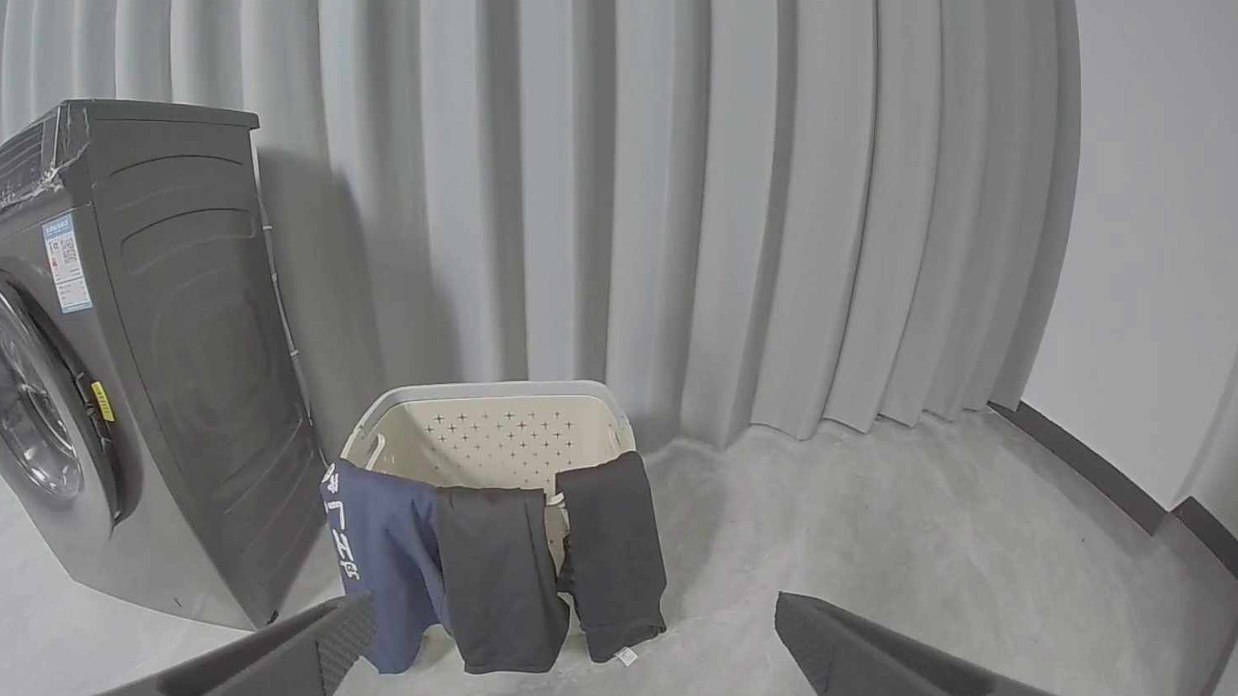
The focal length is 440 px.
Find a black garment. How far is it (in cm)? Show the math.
Pixel: (616, 578)
Opposite edges: (565, 565), (661, 548)
Size in the image = sqrt((661 - 565)**2 + (565 - 548)**2) = 97 px
True size ~ 12.0 cm
Distance from the camera = focal length * true size / size in the image = 440 * 12.0 / 97 = 54.4 cm
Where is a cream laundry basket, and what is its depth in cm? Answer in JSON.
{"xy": [510, 432], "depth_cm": 74.2}
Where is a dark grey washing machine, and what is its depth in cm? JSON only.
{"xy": [193, 401], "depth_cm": 50.6}
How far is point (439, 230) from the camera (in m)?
0.90
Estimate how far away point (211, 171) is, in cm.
51.2
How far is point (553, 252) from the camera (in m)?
0.88
